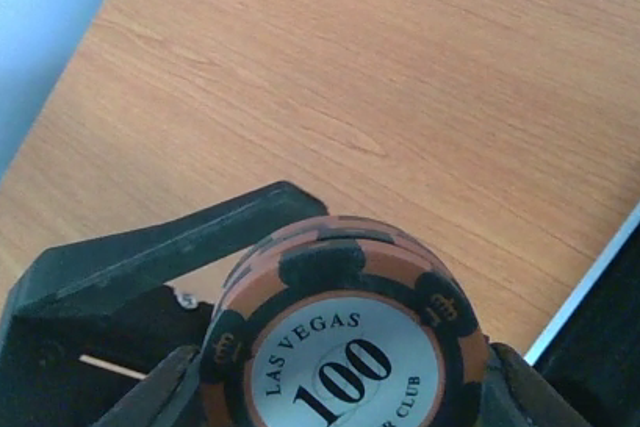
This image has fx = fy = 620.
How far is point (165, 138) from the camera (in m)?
0.477
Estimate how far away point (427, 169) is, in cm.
37.3
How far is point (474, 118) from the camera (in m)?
0.368
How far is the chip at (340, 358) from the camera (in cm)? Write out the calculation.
Physical span ≈ 3.8 cm
Edge pixels: (210, 326), (479, 393)
Span in the image = √((479 - 210)² + (393 - 326)²) = 277 px
Depth = focal length × physical span / span in the image = 620 × 3.8 / 277 = 8.5 cm
